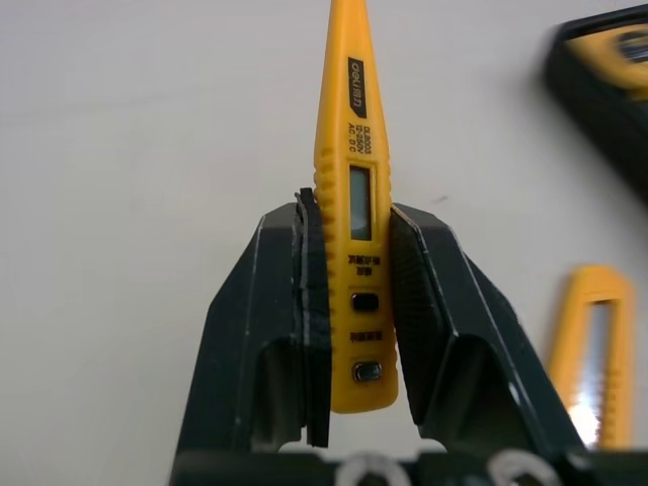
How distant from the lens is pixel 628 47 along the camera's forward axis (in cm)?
21.8

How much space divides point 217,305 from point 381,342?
0.114ft

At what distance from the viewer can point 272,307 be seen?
0.060 metres

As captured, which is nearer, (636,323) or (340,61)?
(340,61)

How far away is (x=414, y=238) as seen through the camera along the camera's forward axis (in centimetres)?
7.1

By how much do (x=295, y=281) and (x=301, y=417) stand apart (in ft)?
0.074

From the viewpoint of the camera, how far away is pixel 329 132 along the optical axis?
88 millimetres

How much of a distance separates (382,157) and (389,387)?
49mm

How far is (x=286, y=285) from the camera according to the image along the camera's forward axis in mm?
63

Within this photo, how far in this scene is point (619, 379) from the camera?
15.9 centimetres

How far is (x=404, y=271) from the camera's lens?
0.244ft

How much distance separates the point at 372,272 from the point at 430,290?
0.78 inches

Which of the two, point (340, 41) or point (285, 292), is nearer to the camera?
point (285, 292)

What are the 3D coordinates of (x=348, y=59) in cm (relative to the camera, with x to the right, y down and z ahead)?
(0.6, -4.2, 9.2)

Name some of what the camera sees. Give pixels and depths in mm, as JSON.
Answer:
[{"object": "yellow tester pen", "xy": [352, 152], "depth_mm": 86}]

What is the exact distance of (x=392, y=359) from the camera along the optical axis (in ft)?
0.260

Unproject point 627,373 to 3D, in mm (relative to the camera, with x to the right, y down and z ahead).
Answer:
(125, 54, 161)

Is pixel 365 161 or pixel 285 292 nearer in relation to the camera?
pixel 285 292
